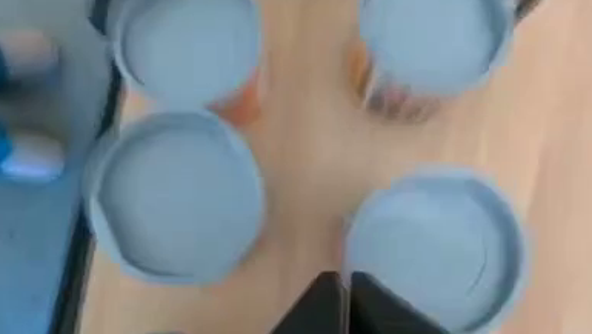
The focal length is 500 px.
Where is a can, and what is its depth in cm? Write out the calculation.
Position in the image: (185, 17)
Edges: (109, 39), (260, 39)
Apparent size = 260 − 109 = 151 px
True size ≈ 6.3 cm
Depth = focal length × true size / apparent size = 500 × 6.3 / 151 = 20.9 cm
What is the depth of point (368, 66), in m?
0.216
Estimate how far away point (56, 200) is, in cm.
121.6
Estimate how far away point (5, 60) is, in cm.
113.1
